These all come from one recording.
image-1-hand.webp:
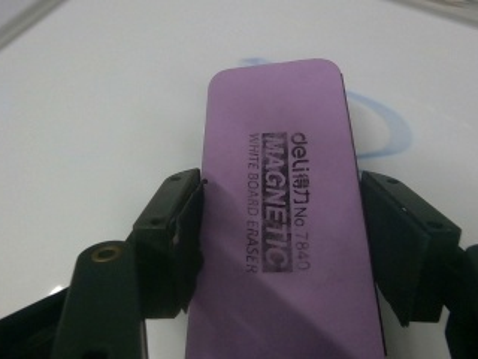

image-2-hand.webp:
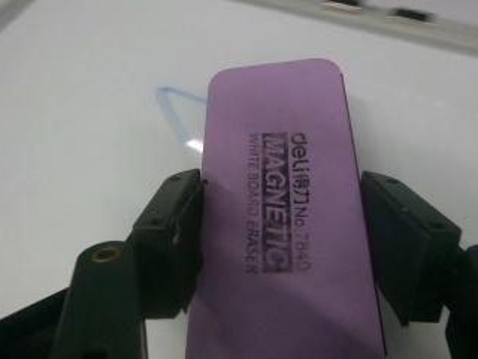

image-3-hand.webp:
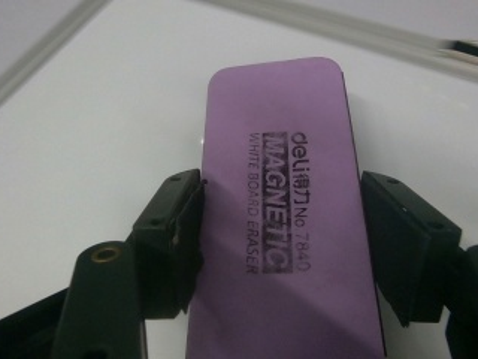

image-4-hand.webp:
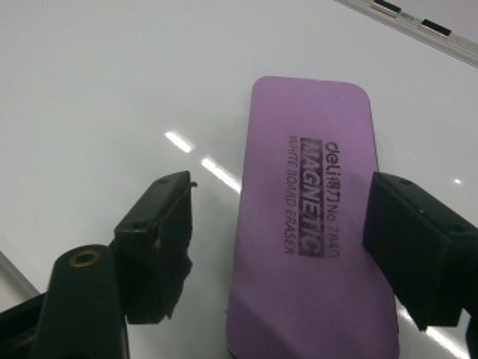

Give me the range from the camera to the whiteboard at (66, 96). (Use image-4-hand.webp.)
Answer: 17.2 cm
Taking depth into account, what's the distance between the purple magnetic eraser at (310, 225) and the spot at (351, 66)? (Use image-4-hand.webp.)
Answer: 13.0 cm
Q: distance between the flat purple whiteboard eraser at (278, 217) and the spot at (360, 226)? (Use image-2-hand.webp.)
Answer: 2.1 cm
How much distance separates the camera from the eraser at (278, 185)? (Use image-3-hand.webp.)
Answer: 8.8 cm
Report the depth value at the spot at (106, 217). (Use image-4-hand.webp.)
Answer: 14.0 cm
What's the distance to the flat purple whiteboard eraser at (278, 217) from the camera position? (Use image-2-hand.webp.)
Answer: 8.5 cm
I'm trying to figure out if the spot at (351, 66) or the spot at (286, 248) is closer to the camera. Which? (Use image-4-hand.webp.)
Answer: the spot at (286, 248)
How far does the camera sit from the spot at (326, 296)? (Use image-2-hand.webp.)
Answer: 7.6 cm
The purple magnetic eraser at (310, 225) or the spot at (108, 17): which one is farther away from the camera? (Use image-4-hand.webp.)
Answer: the spot at (108, 17)
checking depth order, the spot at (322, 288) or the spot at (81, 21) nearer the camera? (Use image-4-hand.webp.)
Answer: the spot at (322, 288)
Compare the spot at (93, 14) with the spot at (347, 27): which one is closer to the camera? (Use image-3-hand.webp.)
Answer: the spot at (347, 27)
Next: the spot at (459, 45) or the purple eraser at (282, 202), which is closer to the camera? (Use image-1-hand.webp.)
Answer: the purple eraser at (282, 202)
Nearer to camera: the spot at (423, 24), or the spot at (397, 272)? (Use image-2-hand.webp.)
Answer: the spot at (397, 272)
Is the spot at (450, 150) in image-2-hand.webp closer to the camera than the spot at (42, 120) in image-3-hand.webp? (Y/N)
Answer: Y
